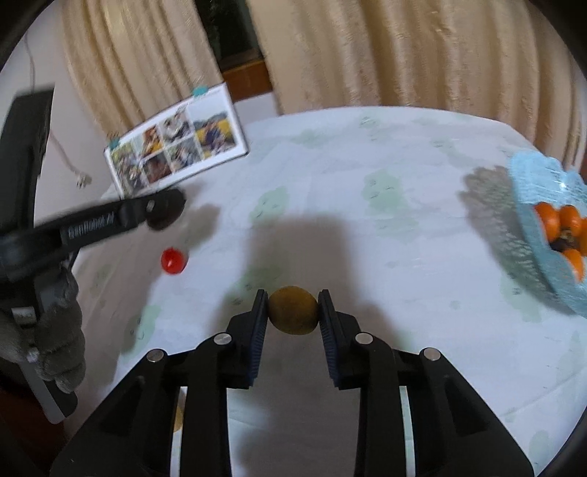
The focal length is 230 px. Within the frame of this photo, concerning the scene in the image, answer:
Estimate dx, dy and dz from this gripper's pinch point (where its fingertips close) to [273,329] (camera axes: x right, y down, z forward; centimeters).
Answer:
(-1.3, 2.5, 1.9)

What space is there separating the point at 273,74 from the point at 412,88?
424 millimetres

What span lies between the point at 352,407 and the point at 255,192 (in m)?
0.248

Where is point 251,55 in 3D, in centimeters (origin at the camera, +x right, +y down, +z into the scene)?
(-14.0, -66.7, 60.1)

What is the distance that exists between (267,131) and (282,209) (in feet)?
0.837

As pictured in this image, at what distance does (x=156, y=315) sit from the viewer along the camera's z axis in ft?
0.584

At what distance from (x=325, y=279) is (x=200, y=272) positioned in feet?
0.387

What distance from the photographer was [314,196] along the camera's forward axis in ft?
0.788

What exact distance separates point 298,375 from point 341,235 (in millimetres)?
120

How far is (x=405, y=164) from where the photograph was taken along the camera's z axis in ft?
0.798

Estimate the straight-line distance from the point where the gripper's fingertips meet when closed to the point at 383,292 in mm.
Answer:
66

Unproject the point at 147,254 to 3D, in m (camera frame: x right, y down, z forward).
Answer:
(-0.184, 0.017, 0.249)

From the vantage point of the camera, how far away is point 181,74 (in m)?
0.478

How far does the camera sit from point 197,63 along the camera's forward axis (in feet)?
1.535

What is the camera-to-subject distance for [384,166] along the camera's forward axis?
249 mm

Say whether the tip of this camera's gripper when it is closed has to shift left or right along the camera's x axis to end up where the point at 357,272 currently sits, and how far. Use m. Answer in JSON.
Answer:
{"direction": "right", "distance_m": 0.049}

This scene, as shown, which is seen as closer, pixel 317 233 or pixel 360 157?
pixel 317 233

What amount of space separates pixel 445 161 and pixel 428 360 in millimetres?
272

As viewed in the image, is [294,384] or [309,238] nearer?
[294,384]

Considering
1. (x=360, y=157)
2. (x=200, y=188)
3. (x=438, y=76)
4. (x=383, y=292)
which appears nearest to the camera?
(x=383, y=292)

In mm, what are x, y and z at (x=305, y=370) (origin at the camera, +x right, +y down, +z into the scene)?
(9, 80, 123)

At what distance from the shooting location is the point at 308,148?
0.328 metres

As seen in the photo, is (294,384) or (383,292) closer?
(294,384)

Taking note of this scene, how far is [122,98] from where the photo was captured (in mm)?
535

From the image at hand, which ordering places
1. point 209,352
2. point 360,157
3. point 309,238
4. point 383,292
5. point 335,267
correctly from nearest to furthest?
1. point 209,352
2. point 383,292
3. point 335,267
4. point 309,238
5. point 360,157

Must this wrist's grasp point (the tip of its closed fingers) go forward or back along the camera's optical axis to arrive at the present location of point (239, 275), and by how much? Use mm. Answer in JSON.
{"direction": "forward", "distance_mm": 61}

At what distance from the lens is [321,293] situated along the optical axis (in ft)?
0.379
